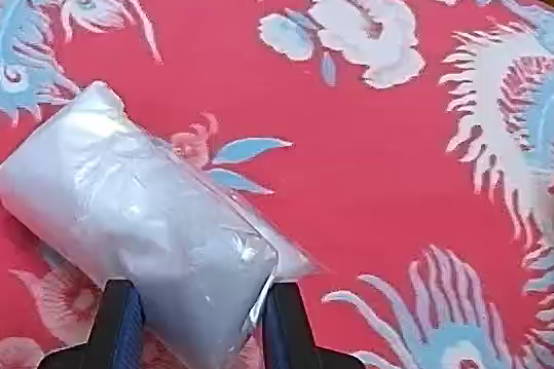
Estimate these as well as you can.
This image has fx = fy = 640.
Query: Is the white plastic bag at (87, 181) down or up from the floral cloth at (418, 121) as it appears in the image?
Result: down
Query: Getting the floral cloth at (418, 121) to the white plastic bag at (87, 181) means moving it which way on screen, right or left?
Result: left
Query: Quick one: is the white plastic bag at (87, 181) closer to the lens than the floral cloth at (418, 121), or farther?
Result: closer
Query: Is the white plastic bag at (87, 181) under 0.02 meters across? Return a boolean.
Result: false
